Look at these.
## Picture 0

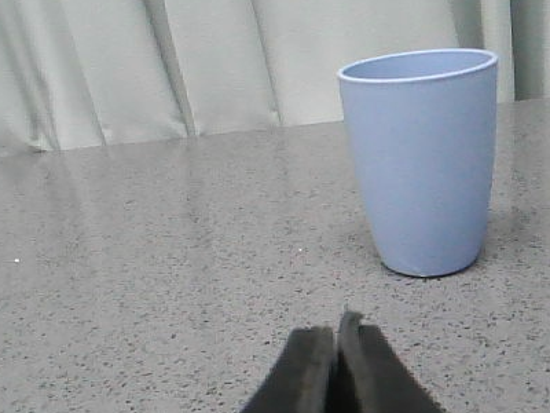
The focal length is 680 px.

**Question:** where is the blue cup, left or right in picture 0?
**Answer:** Right

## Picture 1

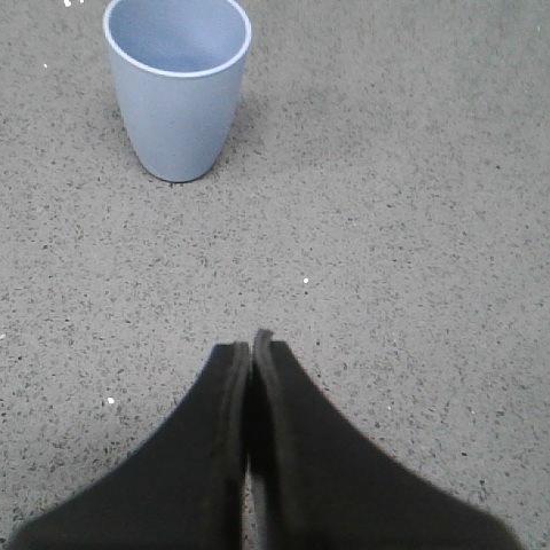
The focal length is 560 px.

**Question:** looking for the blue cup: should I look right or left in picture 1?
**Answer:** Left

